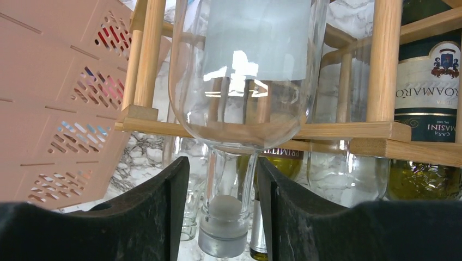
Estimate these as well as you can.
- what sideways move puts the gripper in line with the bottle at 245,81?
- right 1.2 cm
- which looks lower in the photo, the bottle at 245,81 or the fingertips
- the fingertips
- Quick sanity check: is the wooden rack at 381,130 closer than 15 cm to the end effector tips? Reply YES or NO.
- YES
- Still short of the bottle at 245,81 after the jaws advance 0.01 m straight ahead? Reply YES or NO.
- YES
